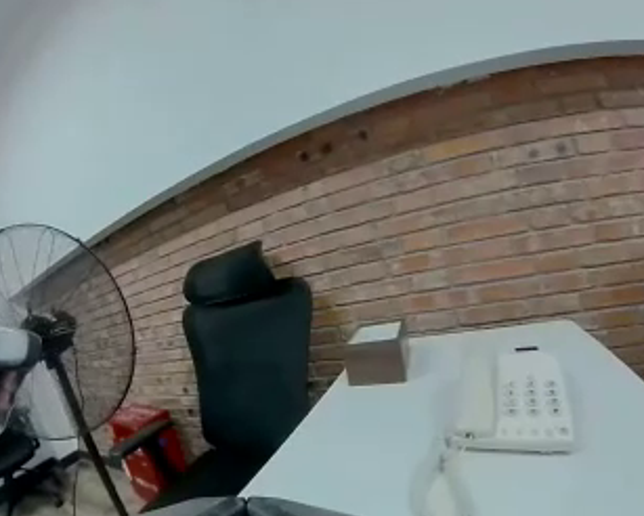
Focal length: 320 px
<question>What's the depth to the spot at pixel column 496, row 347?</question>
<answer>74.1cm</answer>
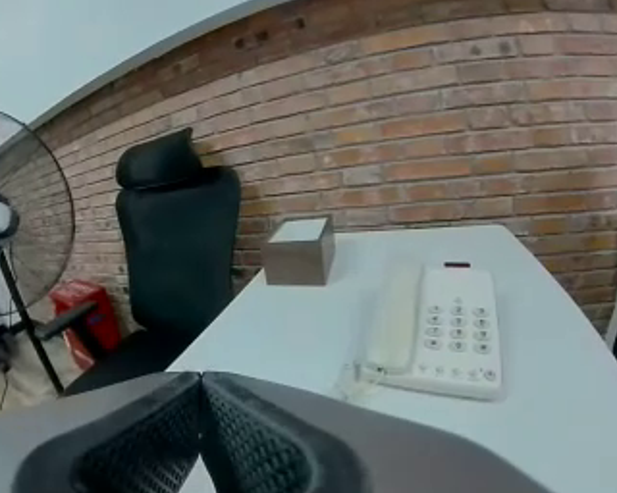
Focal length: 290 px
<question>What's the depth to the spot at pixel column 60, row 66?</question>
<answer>76.2cm</answer>
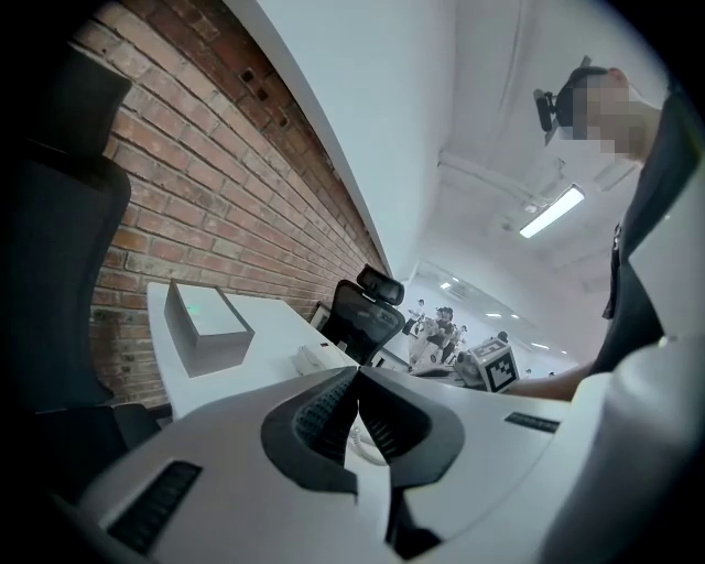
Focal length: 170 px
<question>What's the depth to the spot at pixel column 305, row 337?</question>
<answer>62.6cm</answer>
